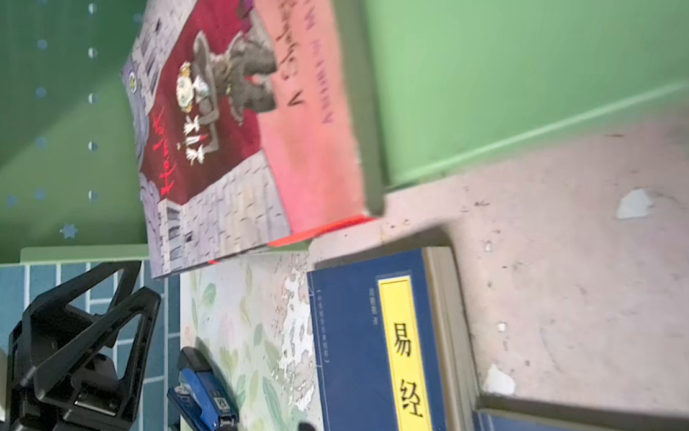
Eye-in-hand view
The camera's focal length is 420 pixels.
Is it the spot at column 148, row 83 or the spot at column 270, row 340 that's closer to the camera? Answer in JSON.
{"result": "spot at column 148, row 83"}

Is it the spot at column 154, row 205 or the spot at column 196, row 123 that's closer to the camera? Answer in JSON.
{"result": "spot at column 196, row 123"}

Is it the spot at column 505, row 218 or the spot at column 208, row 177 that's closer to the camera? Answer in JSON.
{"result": "spot at column 208, row 177"}

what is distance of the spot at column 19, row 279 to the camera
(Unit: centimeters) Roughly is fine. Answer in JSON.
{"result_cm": 51}

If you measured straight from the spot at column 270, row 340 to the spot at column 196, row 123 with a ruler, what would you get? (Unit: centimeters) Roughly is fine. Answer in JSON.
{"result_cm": 26}

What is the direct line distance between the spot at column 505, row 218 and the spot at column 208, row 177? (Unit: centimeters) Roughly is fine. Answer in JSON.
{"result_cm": 14}

